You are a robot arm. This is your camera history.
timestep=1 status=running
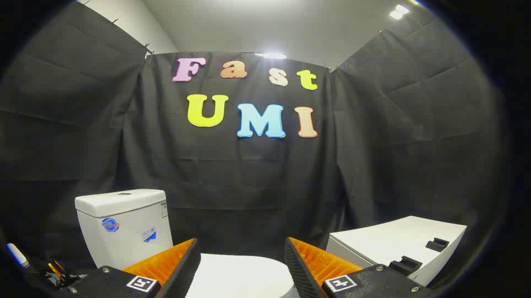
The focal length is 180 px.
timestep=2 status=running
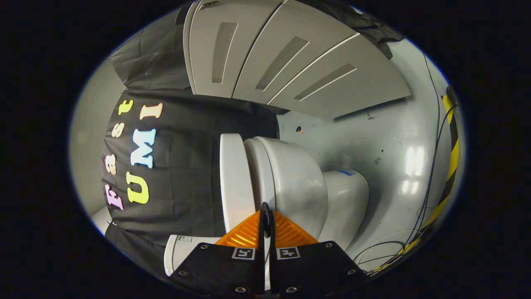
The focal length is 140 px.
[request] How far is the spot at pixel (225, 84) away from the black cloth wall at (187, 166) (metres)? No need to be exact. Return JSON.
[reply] {"answer_m": 0.84}
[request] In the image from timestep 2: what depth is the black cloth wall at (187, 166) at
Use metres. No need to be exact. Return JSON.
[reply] {"answer_m": 0.89}
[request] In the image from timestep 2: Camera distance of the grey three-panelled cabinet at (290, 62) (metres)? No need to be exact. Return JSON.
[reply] {"answer_m": 0.22}
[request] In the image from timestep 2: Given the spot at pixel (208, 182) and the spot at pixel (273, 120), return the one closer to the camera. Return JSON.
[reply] {"answer": "spot at pixel (208, 182)"}
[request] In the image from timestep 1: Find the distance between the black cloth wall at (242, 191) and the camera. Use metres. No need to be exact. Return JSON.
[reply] {"answer_m": 1.15}
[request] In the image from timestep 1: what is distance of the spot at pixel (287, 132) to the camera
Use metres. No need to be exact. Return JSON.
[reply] {"answer_m": 1.32}
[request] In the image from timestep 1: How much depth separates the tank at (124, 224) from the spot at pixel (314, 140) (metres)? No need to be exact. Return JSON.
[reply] {"answer_m": 1.03}
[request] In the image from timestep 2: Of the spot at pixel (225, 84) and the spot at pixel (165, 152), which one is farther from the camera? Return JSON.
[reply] {"answer": "spot at pixel (165, 152)"}
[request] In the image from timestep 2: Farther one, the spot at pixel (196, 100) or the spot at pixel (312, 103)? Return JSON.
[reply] {"answer": "spot at pixel (196, 100)"}
